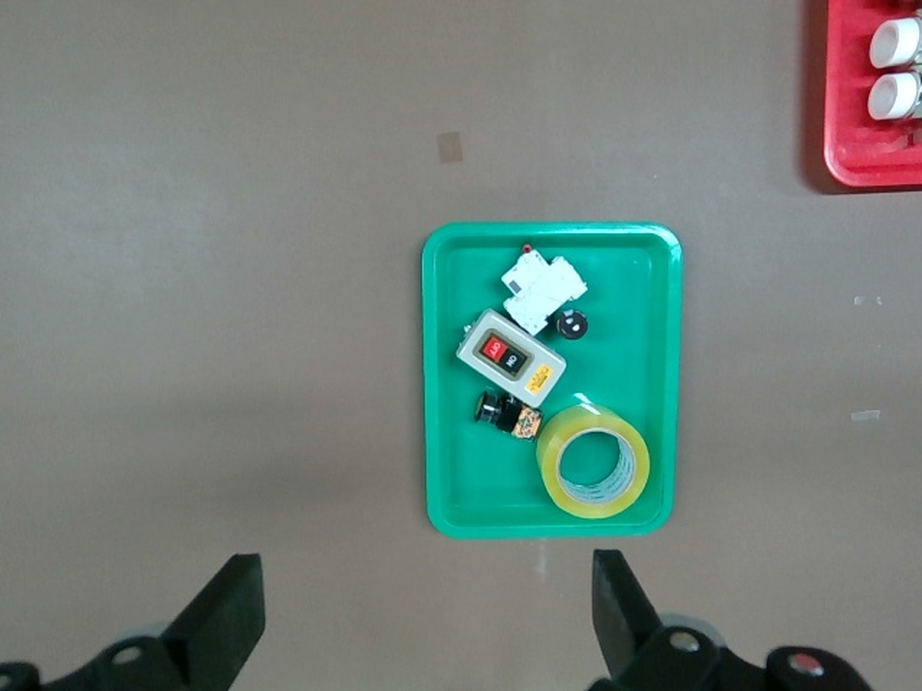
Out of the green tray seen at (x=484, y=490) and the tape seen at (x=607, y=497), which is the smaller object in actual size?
the tape
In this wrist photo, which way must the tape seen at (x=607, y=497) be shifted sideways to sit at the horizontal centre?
left
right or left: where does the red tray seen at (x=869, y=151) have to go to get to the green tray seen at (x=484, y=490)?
left
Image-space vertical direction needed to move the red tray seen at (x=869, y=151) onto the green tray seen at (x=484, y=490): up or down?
down
